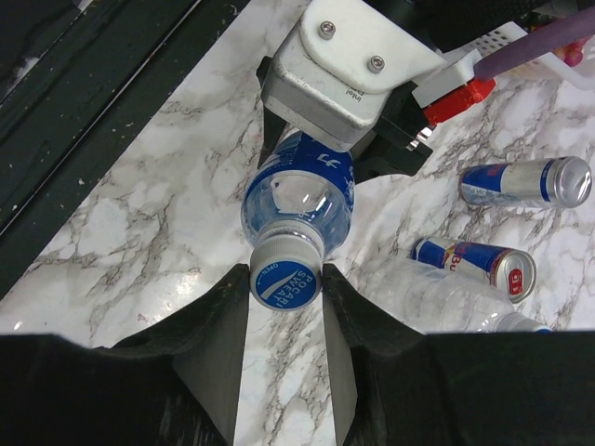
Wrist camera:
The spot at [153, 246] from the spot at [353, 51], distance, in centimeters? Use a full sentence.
The spot at [153, 246] and the spot at [353, 51] are 30.1 centimeters apart.
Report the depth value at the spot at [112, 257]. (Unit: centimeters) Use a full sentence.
The spot at [112, 257] has a depth from the camera of 35.1 centimeters.
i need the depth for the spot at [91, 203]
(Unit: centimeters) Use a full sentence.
The spot at [91, 203] sits 34.2 centimeters from the camera.
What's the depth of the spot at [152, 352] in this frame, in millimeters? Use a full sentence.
From the viewpoint of this photo, the spot at [152, 352] is 67 millimeters away.
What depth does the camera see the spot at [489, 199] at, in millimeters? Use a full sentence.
Along the camera's viewing axis, the spot at [489, 199] is 438 millimeters out.
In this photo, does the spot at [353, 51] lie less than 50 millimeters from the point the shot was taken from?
No
